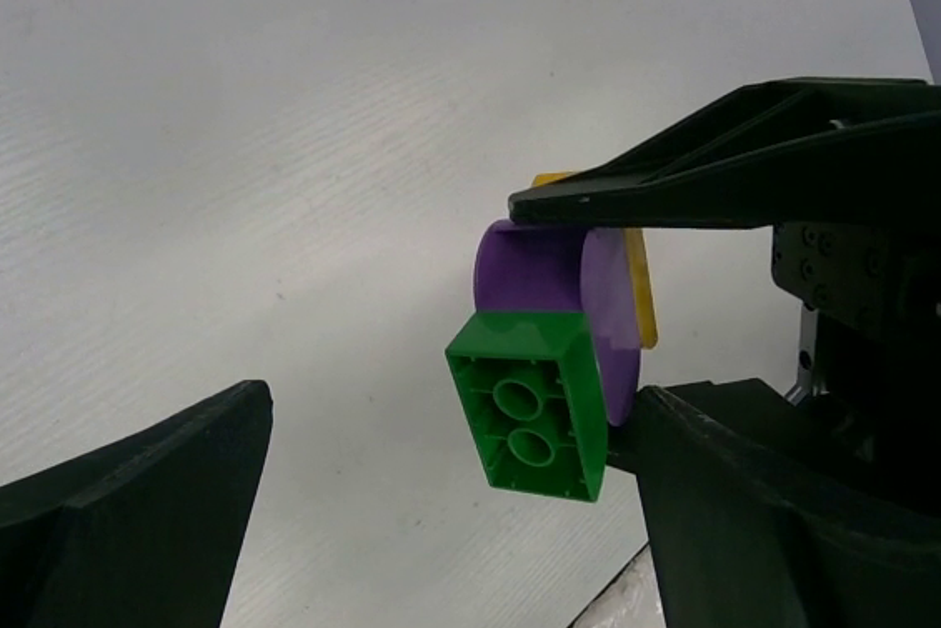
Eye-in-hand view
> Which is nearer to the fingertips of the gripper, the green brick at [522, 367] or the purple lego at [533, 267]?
The green brick
